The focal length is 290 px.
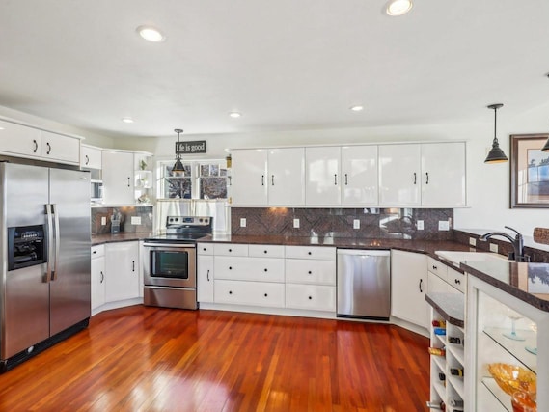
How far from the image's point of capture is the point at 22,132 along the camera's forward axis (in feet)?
7.96

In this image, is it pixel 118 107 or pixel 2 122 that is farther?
pixel 118 107

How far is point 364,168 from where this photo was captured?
11.9 feet

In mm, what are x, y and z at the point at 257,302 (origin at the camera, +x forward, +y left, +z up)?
(3538, 221, -1191)

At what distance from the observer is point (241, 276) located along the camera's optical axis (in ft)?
11.7

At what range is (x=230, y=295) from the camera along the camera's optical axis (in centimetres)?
358

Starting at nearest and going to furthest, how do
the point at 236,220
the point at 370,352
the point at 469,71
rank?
1. the point at 469,71
2. the point at 370,352
3. the point at 236,220

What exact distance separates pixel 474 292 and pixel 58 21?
2420 mm

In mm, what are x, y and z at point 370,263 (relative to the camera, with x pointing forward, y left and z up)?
(3313, -1087, -657)

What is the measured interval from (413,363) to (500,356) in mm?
1540

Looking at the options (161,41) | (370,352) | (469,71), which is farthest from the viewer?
(370,352)

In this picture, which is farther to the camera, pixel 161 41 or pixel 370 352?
pixel 370 352

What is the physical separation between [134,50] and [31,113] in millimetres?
2276

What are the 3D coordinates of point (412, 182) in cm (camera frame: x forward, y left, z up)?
(354, -165, 28)

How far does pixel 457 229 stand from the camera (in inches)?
143

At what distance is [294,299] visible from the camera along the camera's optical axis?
3470 mm

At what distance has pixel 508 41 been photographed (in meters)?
1.81

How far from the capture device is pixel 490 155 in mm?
2745

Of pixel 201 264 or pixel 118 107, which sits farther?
pixel 201 264

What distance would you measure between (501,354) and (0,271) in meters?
3.26

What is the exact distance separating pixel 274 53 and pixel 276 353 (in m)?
2.46

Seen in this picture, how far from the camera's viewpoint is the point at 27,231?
2381 millimetres

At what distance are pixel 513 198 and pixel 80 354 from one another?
4930mm
